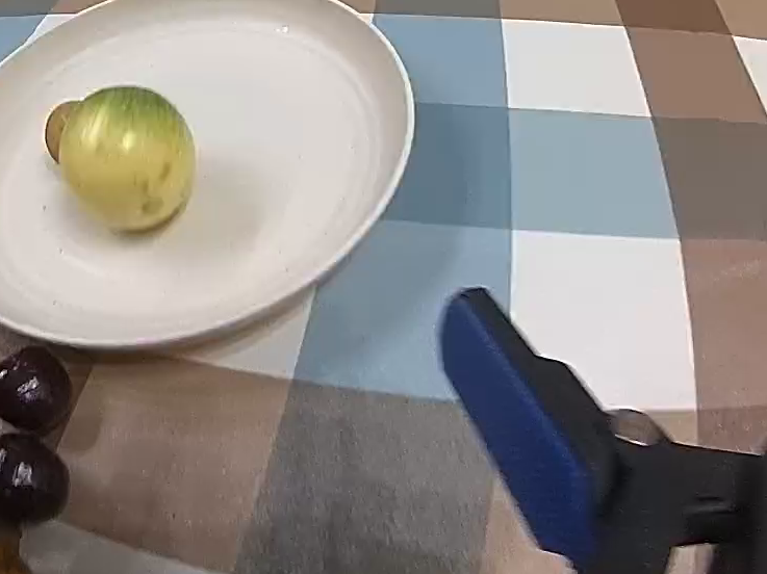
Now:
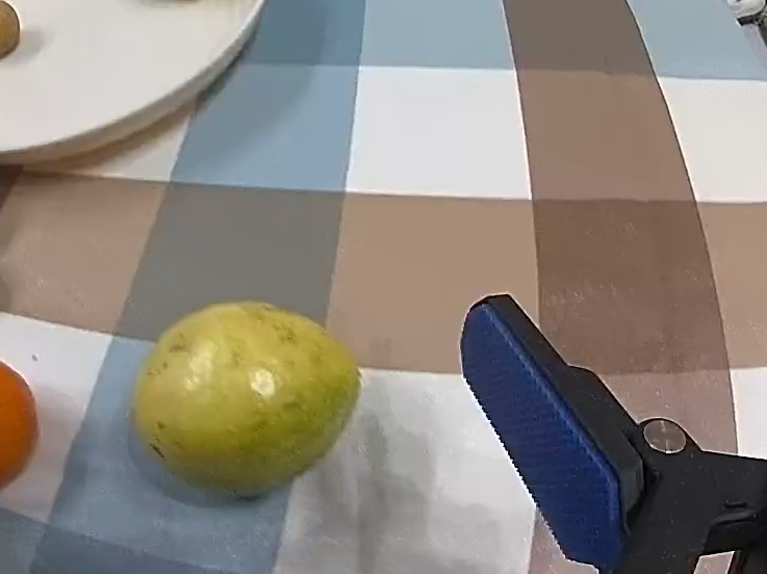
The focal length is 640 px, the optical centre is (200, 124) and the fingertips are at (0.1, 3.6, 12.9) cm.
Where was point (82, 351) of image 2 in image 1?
out of view
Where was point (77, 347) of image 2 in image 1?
out of view
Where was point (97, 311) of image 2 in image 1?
[212, 544]
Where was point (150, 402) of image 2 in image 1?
out of view
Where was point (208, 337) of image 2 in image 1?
out of view
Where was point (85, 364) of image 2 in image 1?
out of view
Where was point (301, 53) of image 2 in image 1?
[440, 209]
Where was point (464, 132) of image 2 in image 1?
[633, 325]
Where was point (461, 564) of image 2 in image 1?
out of view
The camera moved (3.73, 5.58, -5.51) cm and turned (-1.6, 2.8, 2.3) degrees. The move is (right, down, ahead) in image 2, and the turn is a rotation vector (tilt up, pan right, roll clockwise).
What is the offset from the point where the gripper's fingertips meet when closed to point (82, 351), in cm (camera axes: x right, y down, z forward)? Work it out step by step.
Match in image 1: out of view, so can't triangulate
Depth by eye ≈ 21.2 cm
Right of the camera ≈ -4.2 cm
Down from the camera ≈ 8.0 cm
Offset = (right, down, depth) - fingertips = (-4.2, 8.0, 21.2) - (0.1, 3.6, 12.9) = (-4.3, 4.4, 8.3) cm
Would the fingertips close on that exact spot? no
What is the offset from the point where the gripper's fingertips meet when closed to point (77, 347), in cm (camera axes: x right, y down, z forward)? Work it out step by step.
Match in image 1: out of view, so can't triangulate
Depth by eye ≈ 21.3 cm
Right of the camera ≈ -4.4 cm
Down from the camera ≈ 7.9 cm
Offset = (right, down, depth) - fingertips = (-4.4, 7.9, 21.3) - (0.1, 3.6, 12.9) = (-4.5, 4.3, 8.4) cm
Would the fingertips close on that exact spot? no
